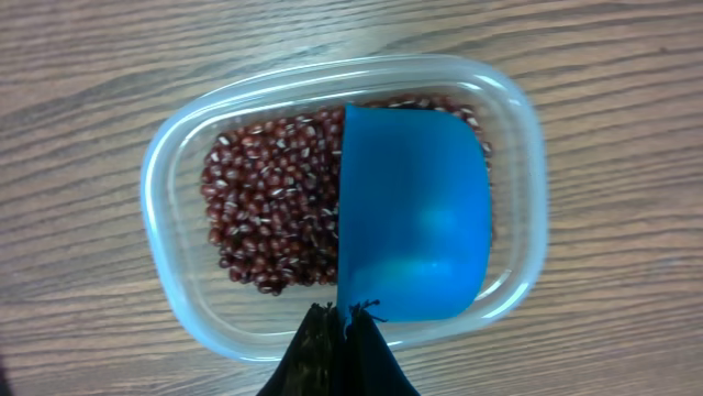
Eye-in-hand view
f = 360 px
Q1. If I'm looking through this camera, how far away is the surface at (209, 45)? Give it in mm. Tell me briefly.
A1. The surface at (209, 45) is at a depth of 191 millimetres.

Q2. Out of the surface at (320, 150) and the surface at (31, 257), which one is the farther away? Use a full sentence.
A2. Ranking the surface at (320, 150) and the surface at (31, 257) by depth, the farther comes out as the surface at (31, 257).

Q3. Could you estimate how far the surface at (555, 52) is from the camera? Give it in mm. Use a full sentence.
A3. The distance from the camera to the surface at (555, 52) is 202 millimetres.

